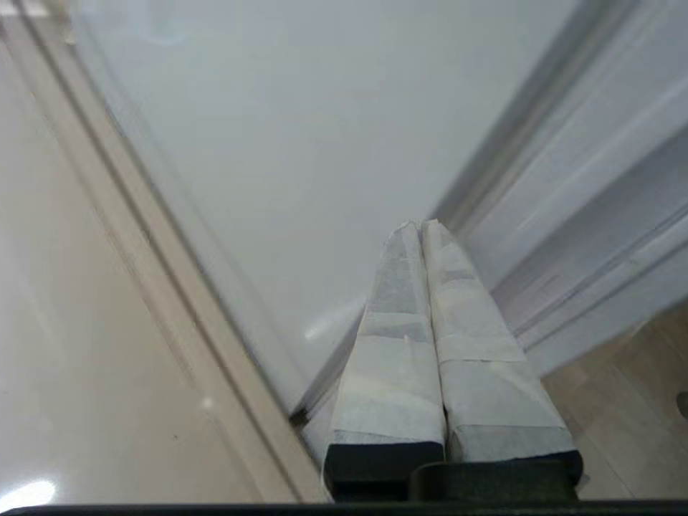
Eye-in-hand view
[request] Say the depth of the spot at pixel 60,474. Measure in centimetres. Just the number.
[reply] 26.5
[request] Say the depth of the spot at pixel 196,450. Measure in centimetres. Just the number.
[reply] 28.8
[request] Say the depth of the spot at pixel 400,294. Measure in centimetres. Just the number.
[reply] 10.4
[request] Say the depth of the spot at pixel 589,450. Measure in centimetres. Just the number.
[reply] 103.8
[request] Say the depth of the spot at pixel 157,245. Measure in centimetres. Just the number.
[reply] 33.9
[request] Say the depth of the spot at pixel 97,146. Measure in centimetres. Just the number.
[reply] 36.4
